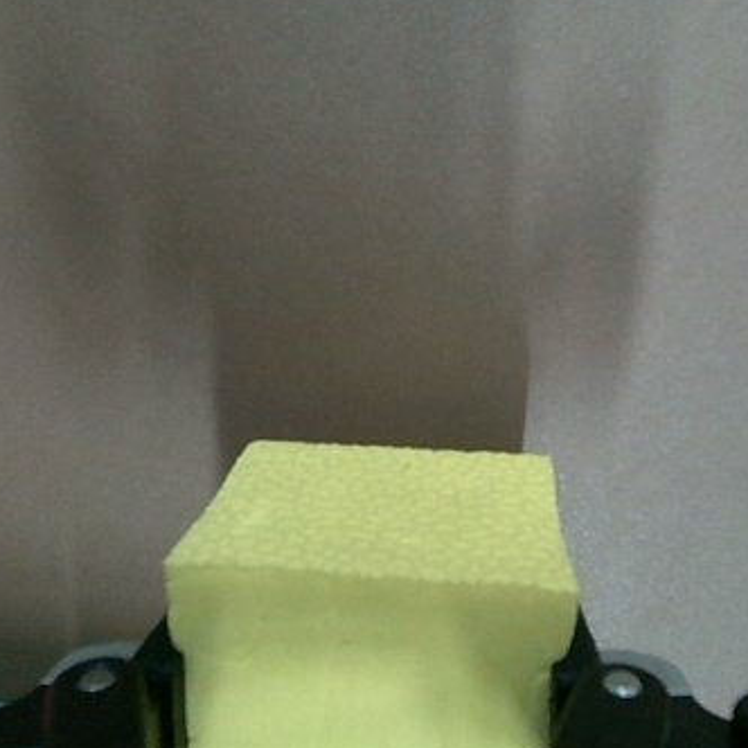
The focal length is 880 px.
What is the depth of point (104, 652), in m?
0.123
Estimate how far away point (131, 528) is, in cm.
20.3
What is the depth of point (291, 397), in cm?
19.6
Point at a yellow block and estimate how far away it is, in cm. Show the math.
Position in the image: (375, 598)
Opposite edges: (174, 637), (568, 637)
Size in pixels = 568 - 174 = 394 px
Real size ≈ 5.4 cm
Depth = focal length × real size / size in pixels = 880 × 5.4 / 394 = 12.1 cm
